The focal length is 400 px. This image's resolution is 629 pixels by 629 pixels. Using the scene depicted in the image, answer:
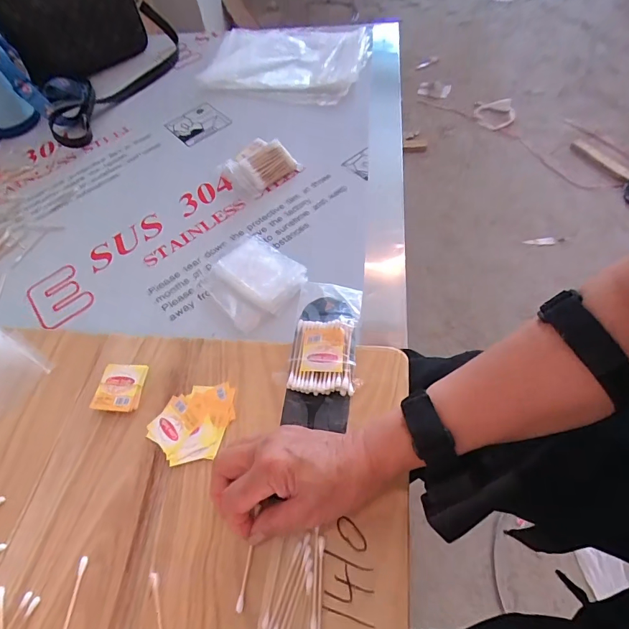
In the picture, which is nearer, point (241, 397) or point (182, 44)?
point (241, 397)

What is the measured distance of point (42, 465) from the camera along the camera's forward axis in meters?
0.370

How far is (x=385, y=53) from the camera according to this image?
0.872 meters

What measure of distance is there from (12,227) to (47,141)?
0.237 metres

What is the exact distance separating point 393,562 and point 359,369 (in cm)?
15.7

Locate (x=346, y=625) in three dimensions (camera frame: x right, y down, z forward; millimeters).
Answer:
(22, 217, 281)

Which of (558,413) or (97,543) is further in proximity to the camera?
(97,543)

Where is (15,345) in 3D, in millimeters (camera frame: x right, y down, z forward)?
(-315, 33, 426)

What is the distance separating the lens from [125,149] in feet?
2.269

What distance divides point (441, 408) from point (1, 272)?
61.0 centimetres

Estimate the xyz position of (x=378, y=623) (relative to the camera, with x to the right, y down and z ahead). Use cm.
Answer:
(4.4, 21.4, 28.0)

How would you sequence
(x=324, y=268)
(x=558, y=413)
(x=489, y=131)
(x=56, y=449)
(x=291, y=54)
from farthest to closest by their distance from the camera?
(x=489, y=131)
(x=291, y=54)
(x=324, y=268)
(x=56, y=449)
(x=558, y=413)

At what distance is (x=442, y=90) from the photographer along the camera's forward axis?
1.511m

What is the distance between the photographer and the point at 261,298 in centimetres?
49.1

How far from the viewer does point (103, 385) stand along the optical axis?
39.2 cm

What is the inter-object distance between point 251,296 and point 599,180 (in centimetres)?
116.9

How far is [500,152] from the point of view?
1.277 metres

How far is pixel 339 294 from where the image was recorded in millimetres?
426

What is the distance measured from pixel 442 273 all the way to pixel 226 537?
88.0 cm

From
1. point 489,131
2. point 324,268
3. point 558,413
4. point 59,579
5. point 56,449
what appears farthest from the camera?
point 489,131

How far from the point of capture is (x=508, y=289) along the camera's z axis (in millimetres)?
1007

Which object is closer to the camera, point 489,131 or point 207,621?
point 207,621

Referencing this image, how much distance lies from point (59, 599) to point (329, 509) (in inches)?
8.71
